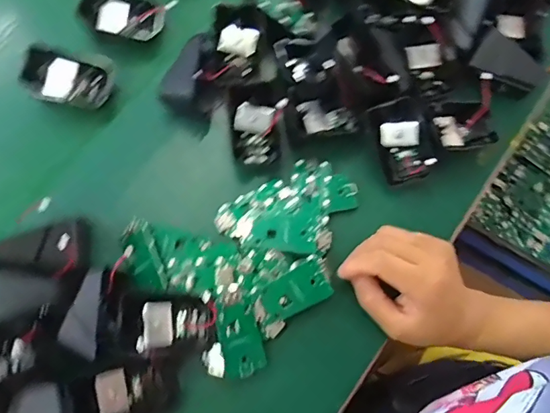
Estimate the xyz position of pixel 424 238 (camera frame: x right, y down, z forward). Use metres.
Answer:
(0.115, 0.025, 0.354)

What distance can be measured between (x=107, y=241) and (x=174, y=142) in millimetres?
116

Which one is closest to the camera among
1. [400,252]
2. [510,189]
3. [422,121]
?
[400,252]

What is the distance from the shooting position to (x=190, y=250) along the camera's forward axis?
370 millimetres

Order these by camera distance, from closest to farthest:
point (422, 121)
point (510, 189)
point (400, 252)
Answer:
point (400, 252) → point (422, 121) → point (510, 189)

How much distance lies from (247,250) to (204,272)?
0.122 feet

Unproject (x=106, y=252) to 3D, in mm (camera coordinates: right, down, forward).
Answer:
(-132, 36, 365)

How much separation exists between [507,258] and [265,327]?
0.482 metres

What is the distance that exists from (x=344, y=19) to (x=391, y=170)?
133 millimetres

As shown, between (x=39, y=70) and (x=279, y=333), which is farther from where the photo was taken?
(x=39, y=70)

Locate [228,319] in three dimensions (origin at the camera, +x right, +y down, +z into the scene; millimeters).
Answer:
(-35, 84, 344)

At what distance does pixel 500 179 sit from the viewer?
0.731 meters

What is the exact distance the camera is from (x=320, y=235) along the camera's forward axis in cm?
37.7

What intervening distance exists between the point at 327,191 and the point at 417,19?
0.557 ft

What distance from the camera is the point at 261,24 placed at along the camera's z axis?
40.4 centimetres

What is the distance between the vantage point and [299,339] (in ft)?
1.185

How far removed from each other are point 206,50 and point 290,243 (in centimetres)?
18.5

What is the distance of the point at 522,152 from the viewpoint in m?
0.742

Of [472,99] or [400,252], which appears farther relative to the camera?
[472,99]

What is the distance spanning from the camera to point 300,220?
1.234ft

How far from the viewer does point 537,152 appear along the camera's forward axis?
2.445ft

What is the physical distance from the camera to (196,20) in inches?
18.94

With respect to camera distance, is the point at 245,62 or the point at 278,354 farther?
the point at 245,62
